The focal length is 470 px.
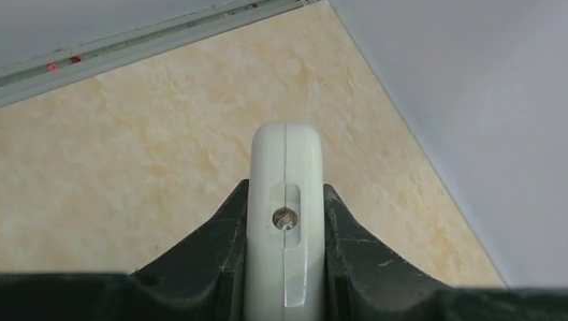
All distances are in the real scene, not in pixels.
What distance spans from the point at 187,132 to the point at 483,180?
20.22 inches

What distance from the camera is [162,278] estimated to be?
3.06 inches

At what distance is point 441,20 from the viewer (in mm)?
696

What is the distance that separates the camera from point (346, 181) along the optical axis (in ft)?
2.084

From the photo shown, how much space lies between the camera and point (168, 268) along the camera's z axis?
82 millimetres

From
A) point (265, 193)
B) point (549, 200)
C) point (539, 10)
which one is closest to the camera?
point (265, 193)

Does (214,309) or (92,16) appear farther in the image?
(92,16)

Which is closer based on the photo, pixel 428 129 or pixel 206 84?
pixel 206 84

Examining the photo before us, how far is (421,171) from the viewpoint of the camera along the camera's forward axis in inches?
29.86

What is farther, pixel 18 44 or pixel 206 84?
pixel 206 84

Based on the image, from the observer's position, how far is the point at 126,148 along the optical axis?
45.6 centimetres

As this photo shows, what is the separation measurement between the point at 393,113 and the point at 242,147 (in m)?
0.327

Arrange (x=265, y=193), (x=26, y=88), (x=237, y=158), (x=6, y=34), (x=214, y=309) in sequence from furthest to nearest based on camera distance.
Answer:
(x=237, y=158) > (x=26, y=88) > (x=6, y=34) > (x=265, y=193) > (x=214, y=309)

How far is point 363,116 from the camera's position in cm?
71.3

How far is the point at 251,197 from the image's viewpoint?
0.341ft

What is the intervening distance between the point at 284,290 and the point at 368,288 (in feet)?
0.083

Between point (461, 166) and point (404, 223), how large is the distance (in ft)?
0.580

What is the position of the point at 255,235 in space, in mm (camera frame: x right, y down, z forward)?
(-6, 16, 100)

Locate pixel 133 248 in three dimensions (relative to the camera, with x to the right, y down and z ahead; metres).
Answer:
(-0.137, 0.080, 0.428)

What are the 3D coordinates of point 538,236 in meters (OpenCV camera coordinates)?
(0.413, 0.123, 0.755)

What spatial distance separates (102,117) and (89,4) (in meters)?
0.108

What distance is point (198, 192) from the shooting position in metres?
0.489

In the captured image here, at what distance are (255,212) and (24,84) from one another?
0.417 m
